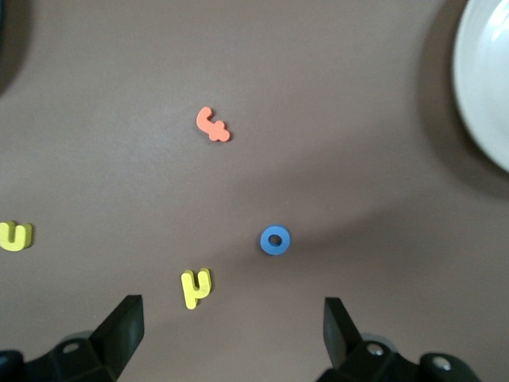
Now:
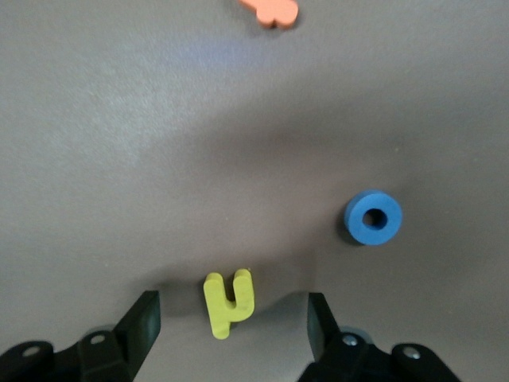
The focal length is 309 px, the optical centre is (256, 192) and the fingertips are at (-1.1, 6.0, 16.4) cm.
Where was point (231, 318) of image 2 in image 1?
[196, 296]
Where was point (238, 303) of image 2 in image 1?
[200, 287]
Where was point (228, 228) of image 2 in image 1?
[196, 245]
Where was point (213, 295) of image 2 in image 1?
[186, 283]
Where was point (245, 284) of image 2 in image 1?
[204, 276]
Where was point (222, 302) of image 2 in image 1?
[191, 287]
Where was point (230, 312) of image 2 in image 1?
[196, 293]
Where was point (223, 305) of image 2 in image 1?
[192, 289]
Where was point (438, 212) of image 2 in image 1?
[312, 236]
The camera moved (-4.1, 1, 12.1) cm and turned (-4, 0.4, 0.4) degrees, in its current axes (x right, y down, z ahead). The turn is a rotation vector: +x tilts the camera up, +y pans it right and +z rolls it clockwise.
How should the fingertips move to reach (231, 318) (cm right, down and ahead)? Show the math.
Same point in image 1: (196, 296)
Lens distortion: small
Corrected for the turn = (196, 296) rotated by (4, -0.4, -0.4) degrees = (196, 273)
Parallax in y = 273 - 318 = -45 px
Pixels from centre = 273 - 192 = 81 px
Depth = (focal length * move down - pixels from centre * move ahead) / parallax = (309 * 1 - 81 * 12.1) / (-45) = (309 - 980.1) / (-45) = -671.1 / (-45) = 14.9 cm
Right of the camera = (x - centre x) * depth / focal length = (231 - 256) * 14.9 / 309 = -1.2 cm
Down from the camera = (y - centre y) * depth / focal length = (318 - 192) * 14.9 / 309 = 6.1 cm
Offset = (right, down, depth) - fingertips = (-1.2, 6.1, 14.9) - (-1.1, 6.0, 16.4) = (-0.1, 0.1, -1.5) cm
Between the fingers? yes
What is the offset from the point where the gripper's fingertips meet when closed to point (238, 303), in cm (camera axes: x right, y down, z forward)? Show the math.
Same point in image 1: (200, 287)
Lens distortion: small
Corrected for the turn = (200, 287) rotated by (4, -0.4, -0.4) degrees = (199, 264)
Parallax in x = 199 - 238 = -39 px
Pixels from centre = 199 - 256 = -57 px
Depth = (focal length * move right - pixels from centre * move ahead) / parallax = (309 * (-4.1) - (-57) * 12.1) / (-39) = (-1266.9 - (-689.7)) / (-39) = -577.2 / (-39) = 14.8 cm
Right of the camera = (x - centre x) * depth / focal length = (238 - 256) * 14.8 / 309 = -0.9 cm
Down from the camera = (y - centre y) * depth / focal length = (303 - 192) * 14.8 / 309 = 5.3 cm
Offset = (right, down, depth) - fingertips = (-0.9, 5.3, 14.8) - (-1.1, 6.0, 16.4) = (0.2, -0.7, -1.6) cm
Between the fingers? yes
